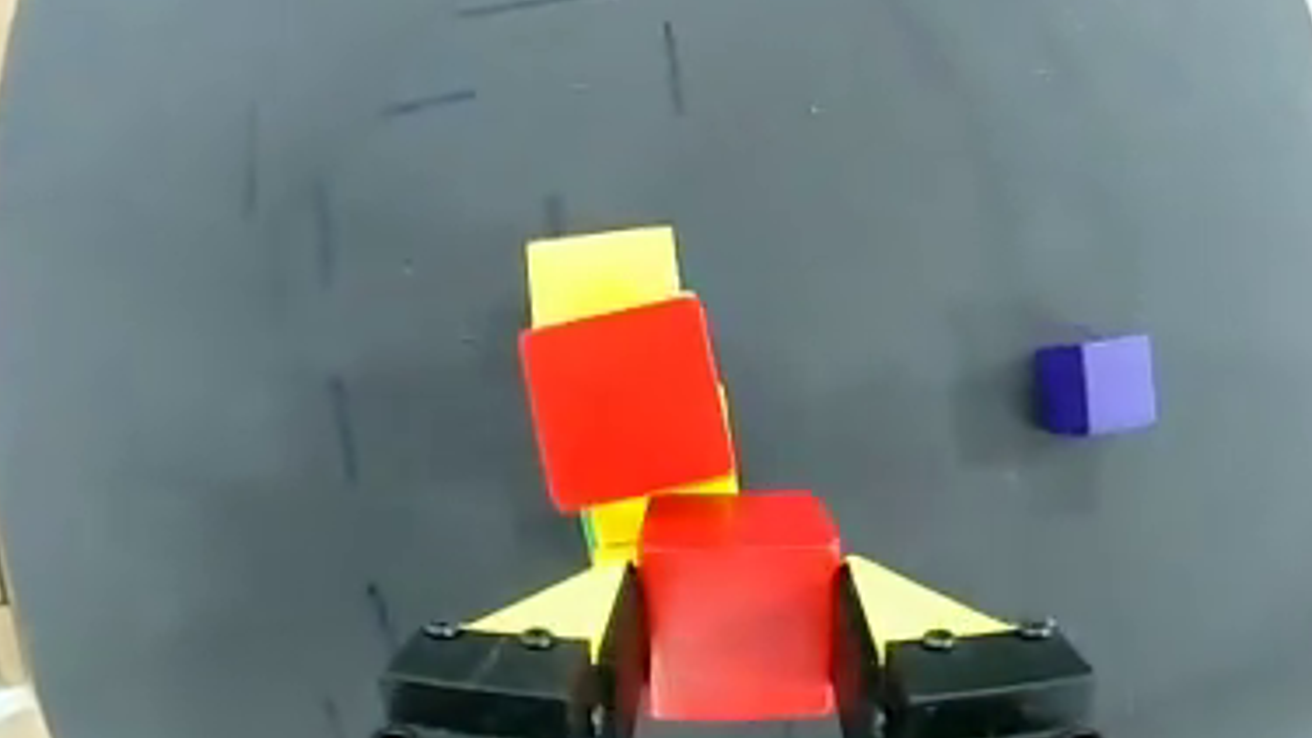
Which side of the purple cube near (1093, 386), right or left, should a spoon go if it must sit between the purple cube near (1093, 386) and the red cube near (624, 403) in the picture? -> left
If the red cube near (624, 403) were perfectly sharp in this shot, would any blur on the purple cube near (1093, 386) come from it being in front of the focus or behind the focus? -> behind the focus
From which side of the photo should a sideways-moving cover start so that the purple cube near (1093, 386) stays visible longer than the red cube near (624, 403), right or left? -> left
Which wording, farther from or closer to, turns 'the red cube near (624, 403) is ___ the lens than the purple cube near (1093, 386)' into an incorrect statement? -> farther from
